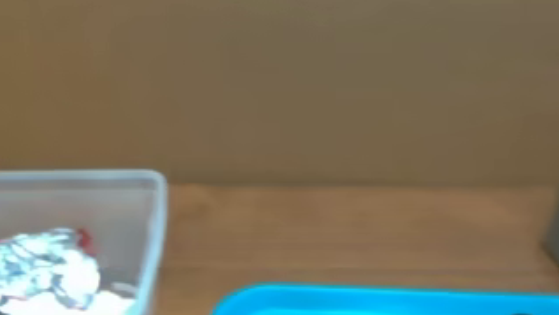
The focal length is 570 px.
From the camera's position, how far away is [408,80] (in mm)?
627

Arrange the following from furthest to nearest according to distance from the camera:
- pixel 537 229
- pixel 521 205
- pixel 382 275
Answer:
pixel 521 205
pixel 537 229
pixel 382 275

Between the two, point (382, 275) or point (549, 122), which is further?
point (549, 122)

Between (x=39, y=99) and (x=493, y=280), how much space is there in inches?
19.91

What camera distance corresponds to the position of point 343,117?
64.2 cm

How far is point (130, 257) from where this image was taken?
47.2 cm

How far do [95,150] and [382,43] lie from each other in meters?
0.347

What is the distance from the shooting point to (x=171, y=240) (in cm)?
55.0

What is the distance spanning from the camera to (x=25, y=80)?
2.059 feet

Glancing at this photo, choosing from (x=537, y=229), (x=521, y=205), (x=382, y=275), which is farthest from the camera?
(x=521, y=205)

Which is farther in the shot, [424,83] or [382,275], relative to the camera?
[424,83]

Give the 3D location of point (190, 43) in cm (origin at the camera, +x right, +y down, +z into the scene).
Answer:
(-9.7, -12.4, 60.9)

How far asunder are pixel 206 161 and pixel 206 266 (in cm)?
17.9

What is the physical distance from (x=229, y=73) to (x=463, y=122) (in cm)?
26.2

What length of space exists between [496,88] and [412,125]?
0.313 feet

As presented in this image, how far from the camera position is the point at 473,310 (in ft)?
1.494

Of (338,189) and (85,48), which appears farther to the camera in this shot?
(338,189)

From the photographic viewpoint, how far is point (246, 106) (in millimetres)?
637

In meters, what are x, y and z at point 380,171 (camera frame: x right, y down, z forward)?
(0.114, 0.015, 0.669)

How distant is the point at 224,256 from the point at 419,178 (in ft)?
0.864

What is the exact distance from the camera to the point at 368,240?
561 millimetres

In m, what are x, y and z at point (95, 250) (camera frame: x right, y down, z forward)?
(-0.154, 0.078, 0.468)

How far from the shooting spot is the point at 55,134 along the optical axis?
0.652 metres
